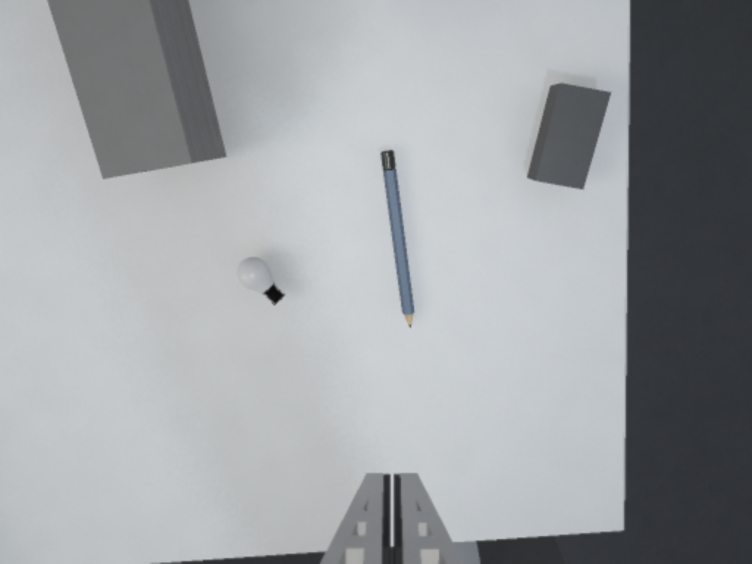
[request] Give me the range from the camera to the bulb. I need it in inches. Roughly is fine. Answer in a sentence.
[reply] I'd say 14 inches.
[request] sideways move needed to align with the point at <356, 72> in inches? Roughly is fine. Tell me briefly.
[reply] 1 inch to the left.
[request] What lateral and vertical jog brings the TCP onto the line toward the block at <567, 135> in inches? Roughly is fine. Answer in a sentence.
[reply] Shift 4 inches to the right and 3 inches up.
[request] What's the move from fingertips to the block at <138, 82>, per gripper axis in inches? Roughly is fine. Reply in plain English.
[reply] Approximately 5 inches to the left, 4 inches up and 8 inches forward.
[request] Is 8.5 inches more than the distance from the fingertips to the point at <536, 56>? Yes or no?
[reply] no
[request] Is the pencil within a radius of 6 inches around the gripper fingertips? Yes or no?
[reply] no
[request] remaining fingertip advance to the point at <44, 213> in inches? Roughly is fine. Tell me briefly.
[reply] Roughly 10 inches ahead of the tips.
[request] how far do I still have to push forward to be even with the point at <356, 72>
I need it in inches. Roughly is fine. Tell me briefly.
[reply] 10 inches along the approach axis.
